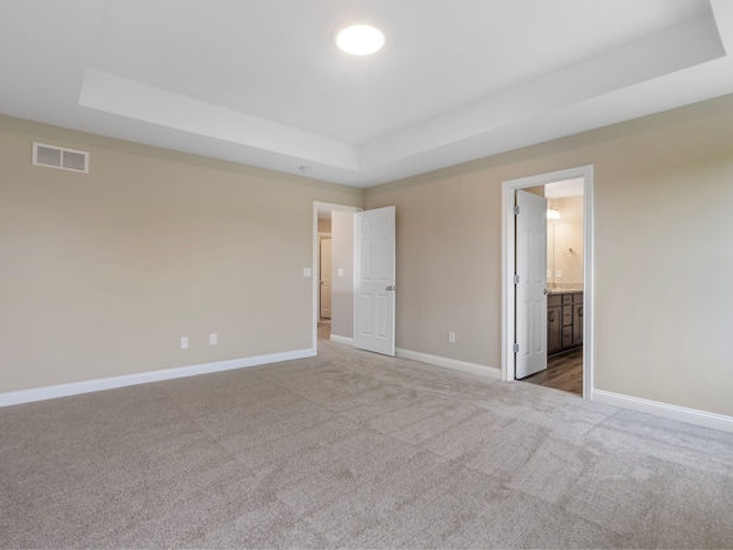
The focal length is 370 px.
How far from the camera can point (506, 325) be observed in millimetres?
3967

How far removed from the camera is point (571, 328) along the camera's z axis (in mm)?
5548

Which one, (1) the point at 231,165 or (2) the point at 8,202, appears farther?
(1) the point at 231,165

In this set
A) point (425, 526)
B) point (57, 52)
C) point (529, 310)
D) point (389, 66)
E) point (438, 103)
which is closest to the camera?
point (425, 526)

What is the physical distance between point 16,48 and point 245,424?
278 centimetres

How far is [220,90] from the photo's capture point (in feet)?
10.5

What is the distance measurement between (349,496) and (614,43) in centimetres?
331

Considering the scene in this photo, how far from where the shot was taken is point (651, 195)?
3.01 metres

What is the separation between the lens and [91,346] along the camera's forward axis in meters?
3.38

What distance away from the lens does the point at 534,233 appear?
14.0ft

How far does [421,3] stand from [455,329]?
10.8 feet

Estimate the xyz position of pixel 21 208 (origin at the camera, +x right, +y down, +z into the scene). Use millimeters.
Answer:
(-2926, -560, 3049)

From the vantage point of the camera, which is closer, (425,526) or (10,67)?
(425,526)

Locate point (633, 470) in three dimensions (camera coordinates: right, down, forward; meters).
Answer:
(1.50, 1.11, 2.14)

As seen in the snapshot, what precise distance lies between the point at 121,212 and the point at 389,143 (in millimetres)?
2905

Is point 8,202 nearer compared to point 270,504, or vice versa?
point 270,504

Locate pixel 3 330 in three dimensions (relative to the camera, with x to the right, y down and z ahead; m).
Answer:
(-3.01, 0.46, 2.98)

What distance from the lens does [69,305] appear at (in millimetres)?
3273

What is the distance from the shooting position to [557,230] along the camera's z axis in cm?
671

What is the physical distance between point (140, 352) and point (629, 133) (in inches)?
193

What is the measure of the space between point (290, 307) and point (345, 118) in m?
2.40

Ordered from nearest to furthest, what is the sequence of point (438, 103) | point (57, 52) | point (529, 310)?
point (57, 52) → point (438, 103) → point (529, 310)

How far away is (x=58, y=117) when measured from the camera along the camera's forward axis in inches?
120
